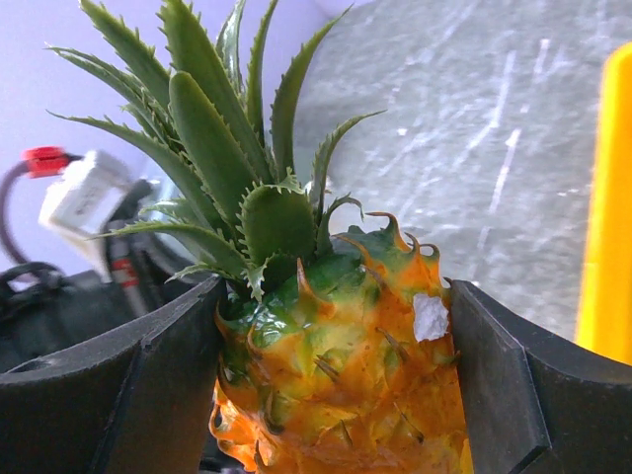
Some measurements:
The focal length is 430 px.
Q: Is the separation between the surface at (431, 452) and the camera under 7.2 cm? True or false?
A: false
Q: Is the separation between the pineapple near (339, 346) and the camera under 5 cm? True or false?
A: false
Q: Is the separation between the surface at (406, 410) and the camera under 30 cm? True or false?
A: true
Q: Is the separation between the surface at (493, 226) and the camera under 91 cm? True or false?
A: true
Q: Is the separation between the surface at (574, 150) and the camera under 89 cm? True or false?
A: true
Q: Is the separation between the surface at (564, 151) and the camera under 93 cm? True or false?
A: true
